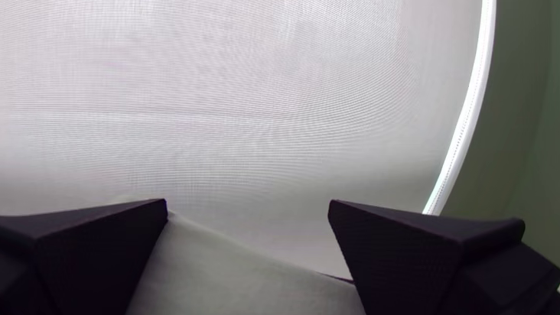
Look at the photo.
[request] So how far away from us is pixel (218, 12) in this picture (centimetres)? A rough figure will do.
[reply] approx. 19 cm
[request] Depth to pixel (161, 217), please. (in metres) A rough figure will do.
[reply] approx. 0.10 m
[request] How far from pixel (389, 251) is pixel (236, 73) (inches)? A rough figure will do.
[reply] approx. 8 in
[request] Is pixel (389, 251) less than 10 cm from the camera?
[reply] yes
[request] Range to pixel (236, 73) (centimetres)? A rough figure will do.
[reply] approx. 22 cm
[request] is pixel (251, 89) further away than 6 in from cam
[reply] yes
